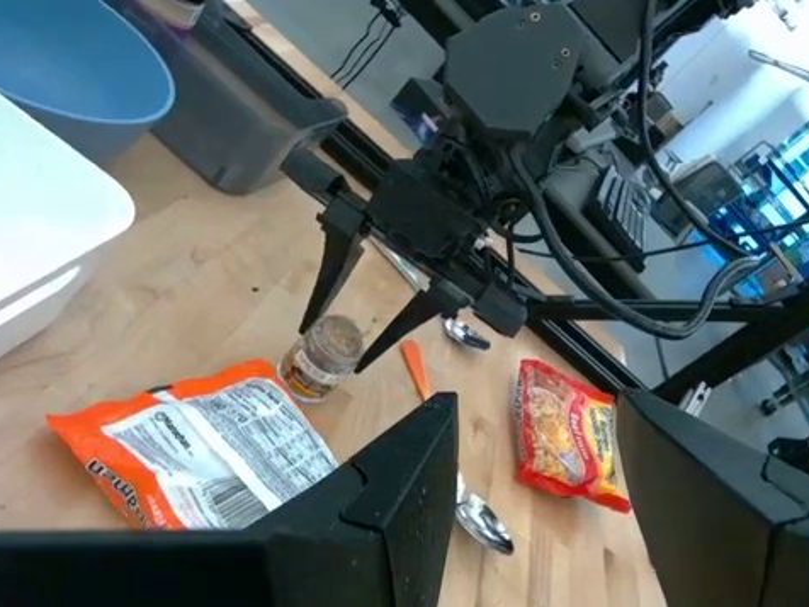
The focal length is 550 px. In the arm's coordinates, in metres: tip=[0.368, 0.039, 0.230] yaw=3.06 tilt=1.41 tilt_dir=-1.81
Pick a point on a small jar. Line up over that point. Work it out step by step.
Small jar: pixel (318, 363)
Spot straight below the gripper: below the image
Gap right in the image ≈ 0.008 m
Gap up in the image ≈ 0.195 m
Image right, in the arm's axes = (cos(yaw), sin(yaw)) = (cos(3.06), sin(3.06)) = (-0.997, 0.082)
Image up, in the arm's axes = (-sin(yaw), cos(yaw)) = (-0.082, -0.997)
Move = gap right × image right + gap up × image up = 0.008 × (-0.997, 0.082) + 0.195 × (-0.082, -0.997) = (-0.024, -0.194) m
Target = tip + move = (0.368, 0.039) + (-0.024, -0.194) = (0.344, -0.155) m
Distance to move = √((-0.024)² + (-0.194)²) = 0.195 m
Lined up before the move (within 0.02 m)? 0.195 ≥ 0.02, so no
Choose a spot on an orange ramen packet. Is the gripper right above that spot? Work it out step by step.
Orange ramen packet: pixel (198, 451)
Spot straight below the gripper: below the image
Gap right in the image ≈ -0.027 m
Gap up in the image ≈ 0.108 m
Image right, in the arm's axes = (cos(yaw), sin(yaw)) = (cos(3.06), sin(3.06)) = (-0.997, 0.082)
Image up, in the arm's axes = (-sin(yaw), cos(yaw)) = (-0.082, -0.997)
Move = gap right × image right + gap up × image up = -0.027 × (-0.997, 0.082) + 0.108 × (-0.082, -0.997) = (0.018, -0.110) m
Target = tip + move = (0.368, 0.039) + (0.018, -0.110) = (0.386, -0.071) m
Distance to move = √(0.018² + (-0.110)²) = 0.111 m
Lined up (within 0.02 m)? 0.111 ≥ 0.02, so no
